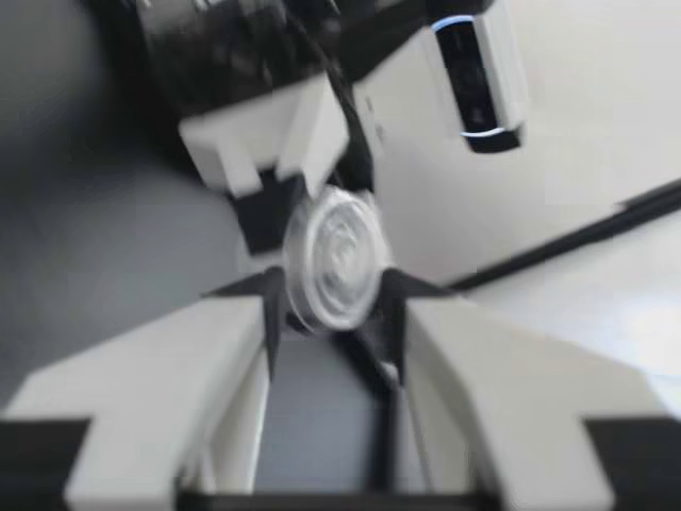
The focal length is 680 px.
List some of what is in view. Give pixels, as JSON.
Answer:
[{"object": "lid", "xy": [338, 257]}]

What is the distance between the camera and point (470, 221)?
77.1cm

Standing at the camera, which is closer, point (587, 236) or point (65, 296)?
point (65, 296)

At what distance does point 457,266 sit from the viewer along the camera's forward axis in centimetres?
78.4

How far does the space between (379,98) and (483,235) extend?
0.642ft

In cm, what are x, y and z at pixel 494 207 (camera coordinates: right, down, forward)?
(17.6, -6.5, 76.0)

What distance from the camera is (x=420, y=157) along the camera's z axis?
2.535 ft

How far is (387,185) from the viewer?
0.788 m

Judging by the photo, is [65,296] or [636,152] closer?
[65,296]

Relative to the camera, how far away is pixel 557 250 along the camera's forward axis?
28.58 inches

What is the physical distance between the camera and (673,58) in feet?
2.218

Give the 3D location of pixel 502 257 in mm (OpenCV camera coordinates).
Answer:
(186, -9, 765)

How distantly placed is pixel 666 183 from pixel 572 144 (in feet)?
0.341

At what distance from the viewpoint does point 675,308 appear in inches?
26.17

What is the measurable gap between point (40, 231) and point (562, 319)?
0.516 metres

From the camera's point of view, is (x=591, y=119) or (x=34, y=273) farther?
(x=591, y=119)

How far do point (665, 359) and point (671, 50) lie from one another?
1.006ft

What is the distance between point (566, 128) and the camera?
719mm
